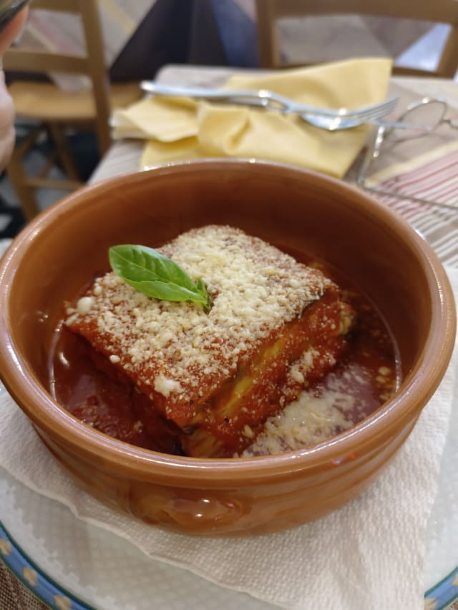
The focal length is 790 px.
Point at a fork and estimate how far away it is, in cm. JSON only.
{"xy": [271, 102], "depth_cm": 54.8}
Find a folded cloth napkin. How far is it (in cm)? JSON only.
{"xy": [258, 124], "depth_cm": 51.4}
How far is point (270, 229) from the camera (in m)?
0.428
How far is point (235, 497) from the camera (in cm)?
29.7
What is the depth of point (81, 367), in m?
0.369
